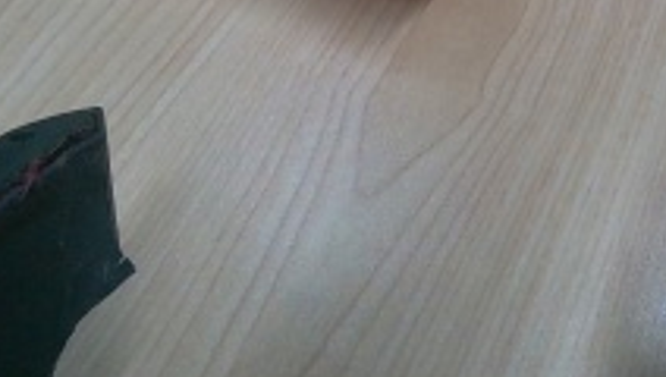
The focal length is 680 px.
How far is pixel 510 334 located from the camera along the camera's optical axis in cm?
11.6

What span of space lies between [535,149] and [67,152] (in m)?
0.090

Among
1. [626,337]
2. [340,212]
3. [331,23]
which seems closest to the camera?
[626,337]

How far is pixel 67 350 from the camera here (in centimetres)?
12.7

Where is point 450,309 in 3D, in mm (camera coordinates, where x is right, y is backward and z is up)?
(21, -120, -21)

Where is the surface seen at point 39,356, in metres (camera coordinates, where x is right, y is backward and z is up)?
(-0.032, -0.080, -0.018)

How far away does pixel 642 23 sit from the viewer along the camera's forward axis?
0.149 m

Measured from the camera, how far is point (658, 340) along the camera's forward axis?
0.112 meters

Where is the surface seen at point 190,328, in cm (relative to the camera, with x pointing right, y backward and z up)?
(-2.5, -12.6, -2.5)

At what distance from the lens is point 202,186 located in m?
0.142

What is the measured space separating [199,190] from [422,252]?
0.048m

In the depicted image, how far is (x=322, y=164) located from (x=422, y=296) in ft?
0.116

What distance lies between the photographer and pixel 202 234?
0.447ft

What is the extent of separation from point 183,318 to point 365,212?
0.127 feet

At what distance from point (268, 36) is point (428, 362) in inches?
3.41

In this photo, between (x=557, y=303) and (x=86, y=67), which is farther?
(x=86, y=67)

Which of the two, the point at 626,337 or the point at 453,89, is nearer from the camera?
the point at 626,337

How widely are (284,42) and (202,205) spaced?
4.6cm

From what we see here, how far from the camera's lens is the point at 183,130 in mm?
151

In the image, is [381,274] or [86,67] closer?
[381,274]

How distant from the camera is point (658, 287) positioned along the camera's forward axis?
11.7 cm

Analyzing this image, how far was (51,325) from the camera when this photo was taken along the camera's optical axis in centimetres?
8.1

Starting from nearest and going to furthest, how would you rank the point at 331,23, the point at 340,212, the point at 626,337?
the point at 626,337 → the point at 340,212 → the point at 331,23
